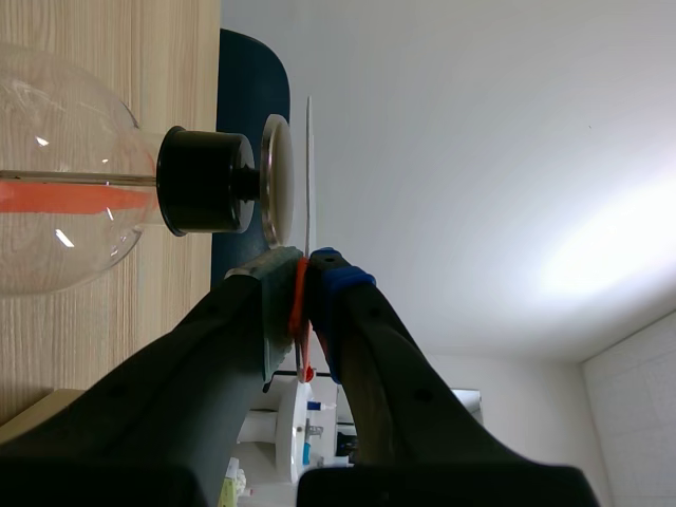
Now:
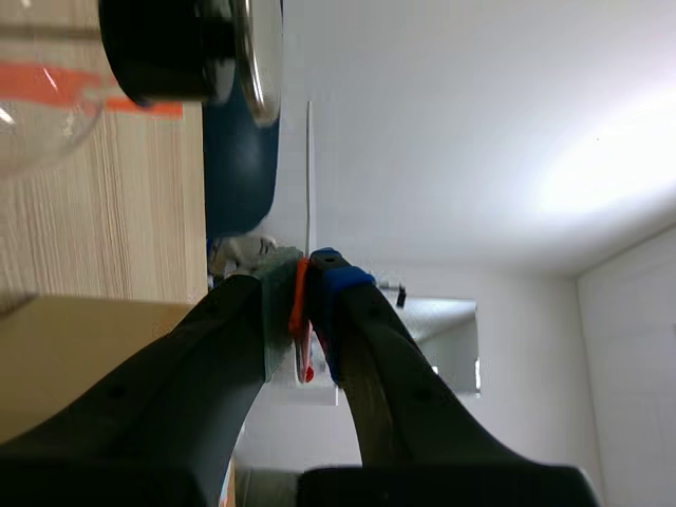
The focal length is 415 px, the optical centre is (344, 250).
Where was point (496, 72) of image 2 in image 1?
[484, 169]
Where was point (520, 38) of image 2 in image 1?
[502, 140]
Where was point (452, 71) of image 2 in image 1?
[443, 168]
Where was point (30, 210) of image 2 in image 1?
[56, 309]
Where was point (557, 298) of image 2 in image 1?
[564, 386]
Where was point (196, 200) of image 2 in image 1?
[203, 293]
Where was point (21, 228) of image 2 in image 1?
[46, 326]
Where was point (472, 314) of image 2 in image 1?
[476, 404]
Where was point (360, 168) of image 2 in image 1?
[359, 257]
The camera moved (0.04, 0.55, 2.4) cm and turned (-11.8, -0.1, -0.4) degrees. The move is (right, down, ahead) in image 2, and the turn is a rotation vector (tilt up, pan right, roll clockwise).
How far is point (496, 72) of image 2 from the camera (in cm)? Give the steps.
Match in image 1: (484, 169)
Lens distortion: small
With the camera's turn undone = (484, 169) rotated by (11.8, 0.1, 0.4) degrees = (495, 76)
Shift in y = 76 − 72 = 4 px, too small to triangulate
Estimated depth ≈ 115.3 cm
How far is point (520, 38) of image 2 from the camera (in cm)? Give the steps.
Match in image 1: (502, 140)
Lens distortion: small
With the camera's turn undone = (502, 140) rotated by (11.8, 0.1, 0.4) degrees = (517, 43)
Shift in y = 43 − 38 = 5 px, too small to triangulate
Estimated depth ≈ 104.7 cm
